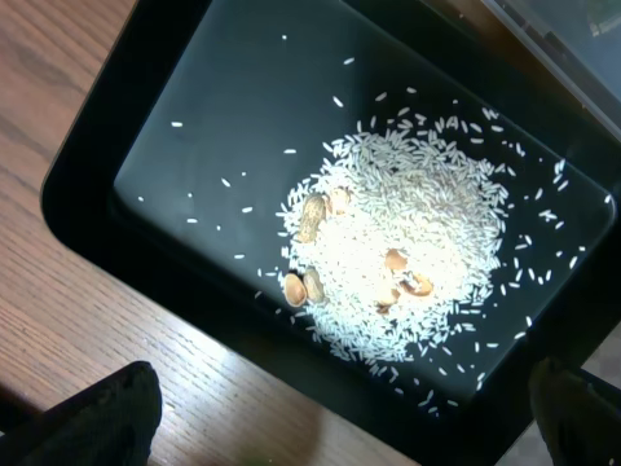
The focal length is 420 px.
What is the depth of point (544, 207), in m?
0.234
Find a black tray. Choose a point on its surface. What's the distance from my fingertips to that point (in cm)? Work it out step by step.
Where the fingertips would meet: at (337, 383), depth ≈ 9.5 cm
Black tray: at (256, 82), depth ≈ 22.5 cm
Ahead = object depth - fingertip depth = 22.5 - 9.5 = 13.0 cm
Right of the fingertips ≈ -4.5 cm
Down from the fingertips ≈ -11.5 cm
Straight-line distance = √(ahead² + right² + down²) = √(13.0² + (-4.5)² + (-11.5)²) = 17.9 cm
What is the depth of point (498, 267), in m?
0.241
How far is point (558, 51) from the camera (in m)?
0.213
